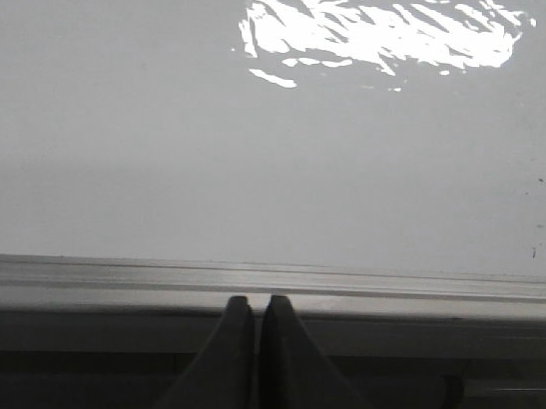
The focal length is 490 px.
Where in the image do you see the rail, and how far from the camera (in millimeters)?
[92, 280], 171 millimeters

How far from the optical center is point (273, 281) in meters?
0.187

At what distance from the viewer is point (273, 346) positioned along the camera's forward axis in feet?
0.298

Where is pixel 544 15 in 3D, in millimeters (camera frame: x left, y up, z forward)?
(-122, 85, 225)

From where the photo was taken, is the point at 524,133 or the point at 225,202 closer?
the point at 225,202

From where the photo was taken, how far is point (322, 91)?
204 mm

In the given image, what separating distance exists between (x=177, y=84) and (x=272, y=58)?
0.133ft

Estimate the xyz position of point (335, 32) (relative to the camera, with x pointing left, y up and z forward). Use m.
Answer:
(-0.027, 0.073, 0.209)

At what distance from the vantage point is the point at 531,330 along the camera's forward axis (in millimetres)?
199

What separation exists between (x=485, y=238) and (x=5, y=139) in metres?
0.192

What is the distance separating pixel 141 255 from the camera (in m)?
0.183

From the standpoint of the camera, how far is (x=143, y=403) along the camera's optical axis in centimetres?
18.9

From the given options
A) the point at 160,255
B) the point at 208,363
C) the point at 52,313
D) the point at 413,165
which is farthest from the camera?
the point at 413,165

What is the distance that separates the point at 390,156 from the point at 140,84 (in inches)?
4.14

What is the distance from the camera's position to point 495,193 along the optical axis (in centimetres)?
20.8

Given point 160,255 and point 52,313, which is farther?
point 160,255

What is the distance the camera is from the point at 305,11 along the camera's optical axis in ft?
0.681

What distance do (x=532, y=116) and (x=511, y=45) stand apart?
0.033 metres
